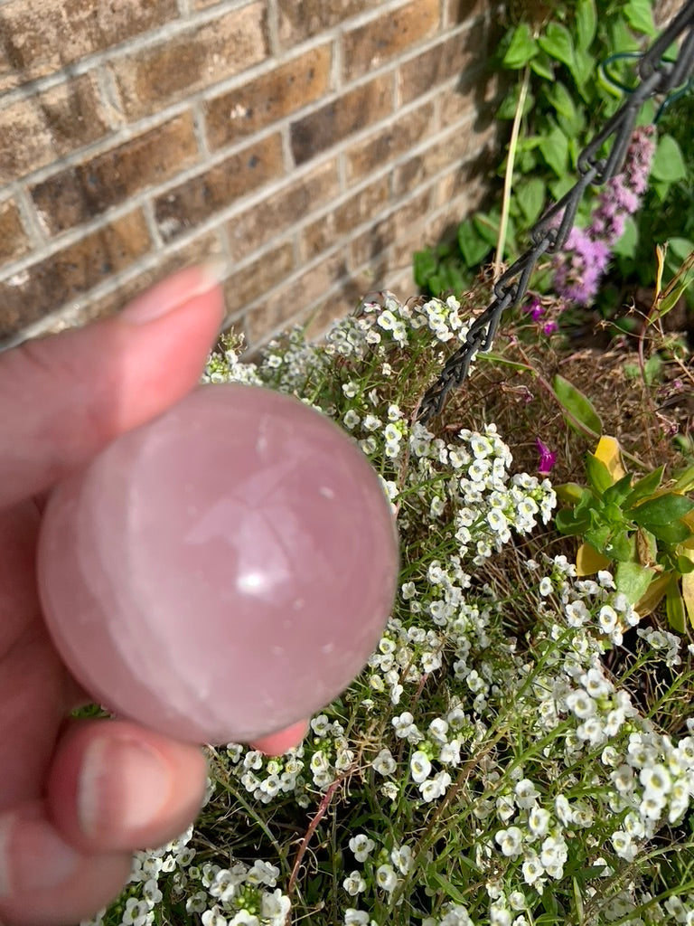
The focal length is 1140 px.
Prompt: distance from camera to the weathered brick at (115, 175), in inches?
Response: 37.7

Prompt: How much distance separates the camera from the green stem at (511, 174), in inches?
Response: 49.8

